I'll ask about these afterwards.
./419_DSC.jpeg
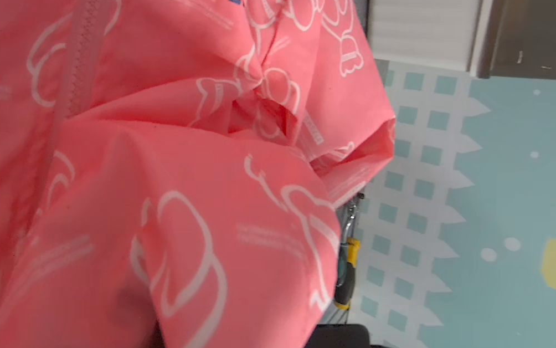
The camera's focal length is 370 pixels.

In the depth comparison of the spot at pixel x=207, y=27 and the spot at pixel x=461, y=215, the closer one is the spot at pixel x=207, y=27.
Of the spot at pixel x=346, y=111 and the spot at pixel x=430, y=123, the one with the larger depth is the spot at pixel x=430, y=123.
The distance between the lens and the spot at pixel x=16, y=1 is 102 millimetres.
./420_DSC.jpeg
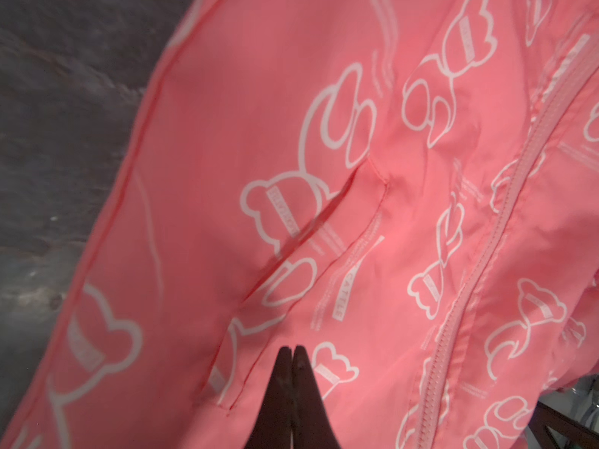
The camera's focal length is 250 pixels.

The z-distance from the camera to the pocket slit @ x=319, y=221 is 99 millimetres.
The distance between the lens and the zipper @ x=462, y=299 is 171 millimetres.
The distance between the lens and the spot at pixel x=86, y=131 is 67 millimetres.
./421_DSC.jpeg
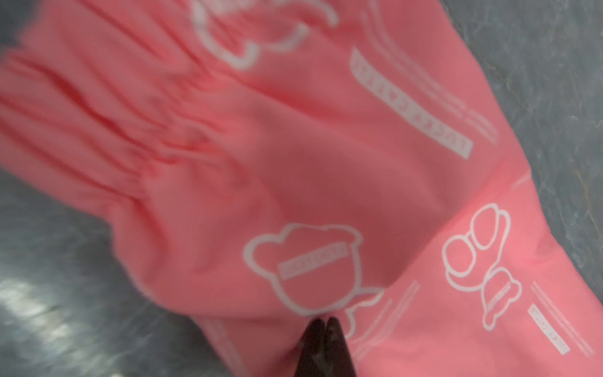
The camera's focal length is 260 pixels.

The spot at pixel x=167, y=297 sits 81 millimetres from the camera.
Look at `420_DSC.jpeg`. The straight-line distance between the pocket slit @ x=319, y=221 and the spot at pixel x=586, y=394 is 655 millimetres.
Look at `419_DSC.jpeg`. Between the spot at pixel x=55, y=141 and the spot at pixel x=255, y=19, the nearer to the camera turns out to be the spot at pixel x=55, y=141.
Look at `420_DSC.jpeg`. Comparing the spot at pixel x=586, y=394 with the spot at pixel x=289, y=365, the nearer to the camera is the spot at pixel x=289, y=365.
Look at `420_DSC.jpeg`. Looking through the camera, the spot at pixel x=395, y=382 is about 151 millimetres away.
